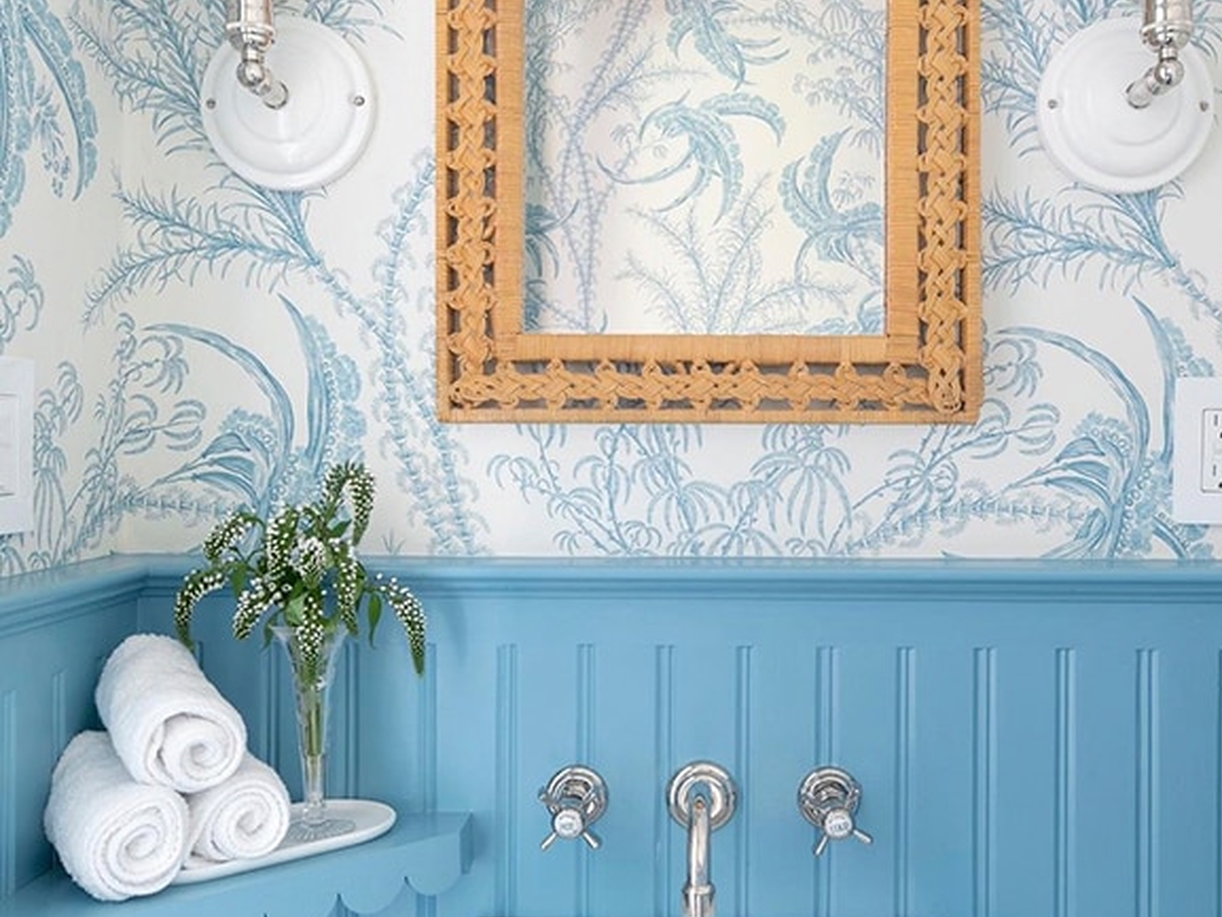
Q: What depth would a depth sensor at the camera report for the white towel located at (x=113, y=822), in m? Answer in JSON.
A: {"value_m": 1.41}
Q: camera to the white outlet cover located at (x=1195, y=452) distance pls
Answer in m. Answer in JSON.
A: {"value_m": 1.62}
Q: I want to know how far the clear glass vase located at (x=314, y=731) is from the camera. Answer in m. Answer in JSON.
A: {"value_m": 1.54}
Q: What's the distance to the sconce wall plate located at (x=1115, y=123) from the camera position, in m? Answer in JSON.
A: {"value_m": 1.61}
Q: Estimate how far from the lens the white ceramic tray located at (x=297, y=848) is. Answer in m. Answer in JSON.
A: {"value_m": 1.49}
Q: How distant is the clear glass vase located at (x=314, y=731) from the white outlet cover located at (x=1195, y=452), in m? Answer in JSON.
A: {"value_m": 0.71}
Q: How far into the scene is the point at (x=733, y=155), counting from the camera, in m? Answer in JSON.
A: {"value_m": 1.62}
